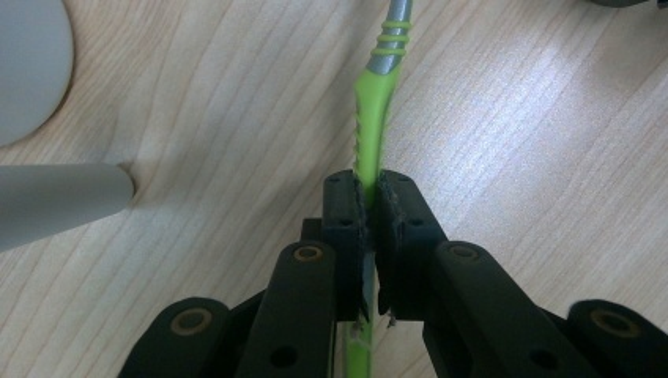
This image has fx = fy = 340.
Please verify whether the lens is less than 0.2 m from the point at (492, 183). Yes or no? Yes
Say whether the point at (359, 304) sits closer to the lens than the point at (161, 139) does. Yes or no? Yes
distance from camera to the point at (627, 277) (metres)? 0.121 m
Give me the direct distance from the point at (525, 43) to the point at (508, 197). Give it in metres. 0.052 m
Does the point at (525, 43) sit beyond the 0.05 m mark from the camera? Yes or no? Yes
